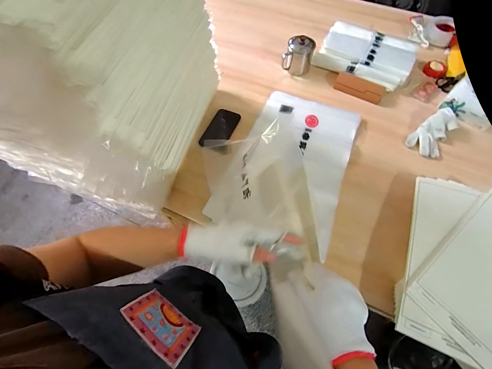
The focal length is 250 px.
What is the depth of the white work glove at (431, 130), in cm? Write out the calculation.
Opposite edges: (449, 107), (420, 155)
True size ≈ 16.1 cm
Size in the image = √((449 − 420)² + (155 − 107)²) = 56 px
Depth = focal length × true size ÷ size in the image = 250 × 16.1 ÷ 56 = 71.9 cm
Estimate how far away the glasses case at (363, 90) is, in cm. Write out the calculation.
Opposite edges: (335, 78), (382, 96)
True size ≈ 16.3 cm
Size in the image = √((382 − 335)² + (96 − 78)²) = 50 px
Depth = focal length × true size ÷ size in the image = 250 × 16.3 ÷ 50 = 81.5 cm
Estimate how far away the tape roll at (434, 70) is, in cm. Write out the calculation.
Opposite edges: (422, 69), (447, 69)
True size ≈ 8.5 cm
Size in the image = 447 − 422 = 25 px
Depth = focal length × true size ÷ size in the image = 250 × 8.5 ÷ 25 = 85.0 cm
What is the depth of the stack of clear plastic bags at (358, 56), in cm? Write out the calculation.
Opposite edges: (323, 40), (411, 70)
True size ≈ 32.2 cm
Size in the image = √((411 − 323)² + (70 − 40)²) = 93 px
Depth = focal length × true size ÷ size in the image = 250 × 32.2 ÷ 93 = 86.6 cm
